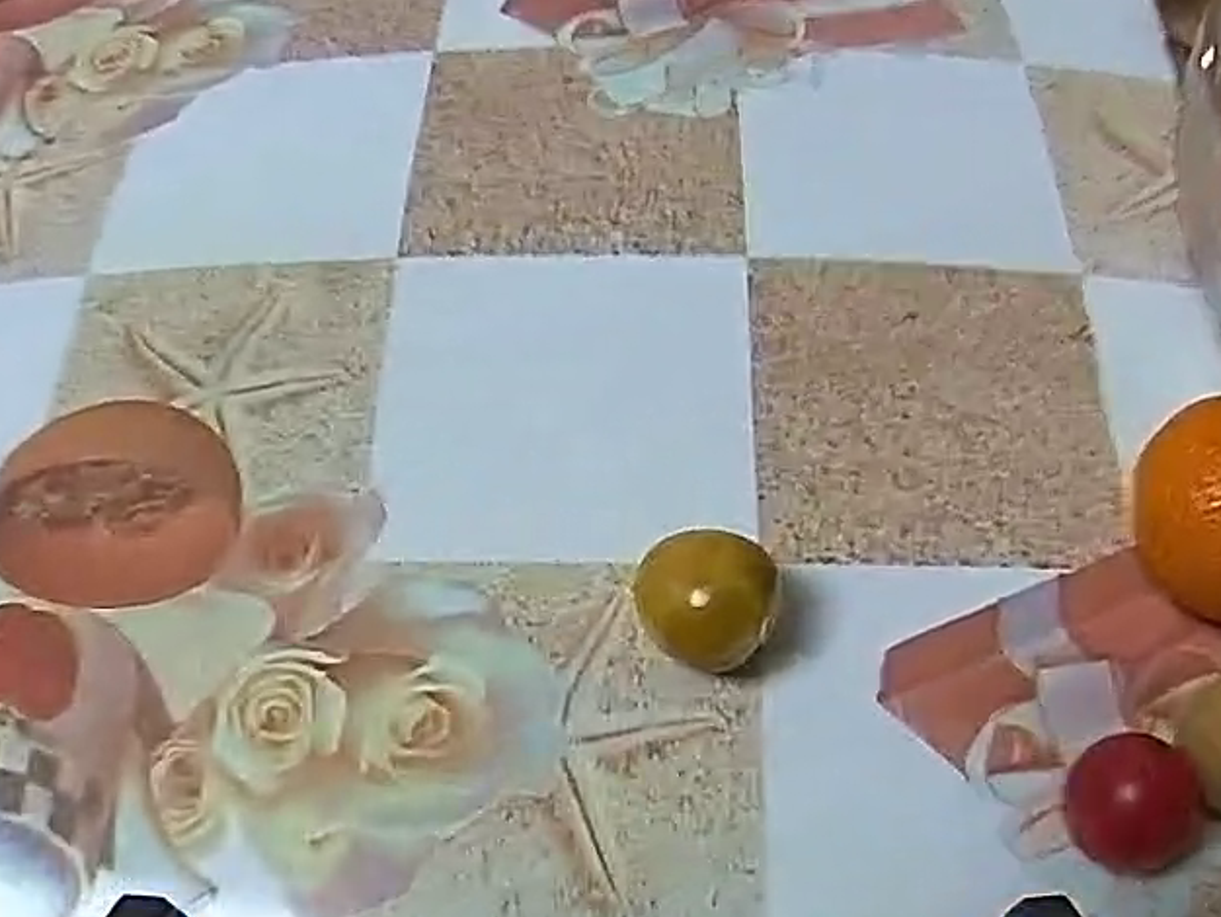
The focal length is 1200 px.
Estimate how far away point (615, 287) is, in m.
0.219
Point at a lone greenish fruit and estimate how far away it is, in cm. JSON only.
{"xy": [705, 599], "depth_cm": 17.4}
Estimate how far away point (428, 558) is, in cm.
19.8
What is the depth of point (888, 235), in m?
0.222
